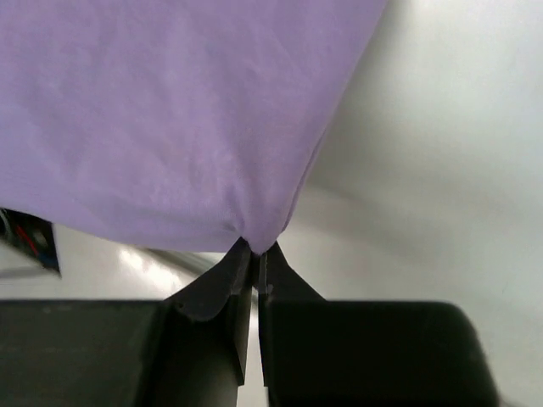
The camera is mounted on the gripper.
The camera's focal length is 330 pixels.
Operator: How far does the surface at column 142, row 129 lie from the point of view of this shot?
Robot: 7.4 in
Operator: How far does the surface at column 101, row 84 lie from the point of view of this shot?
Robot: 7.8 in
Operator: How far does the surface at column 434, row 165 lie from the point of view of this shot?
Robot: 8.6 in
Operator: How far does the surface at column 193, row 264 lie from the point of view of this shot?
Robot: 14.1 in
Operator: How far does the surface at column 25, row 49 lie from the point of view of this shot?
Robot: 8.2 in
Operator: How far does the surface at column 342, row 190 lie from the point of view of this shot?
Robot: 10.0 in
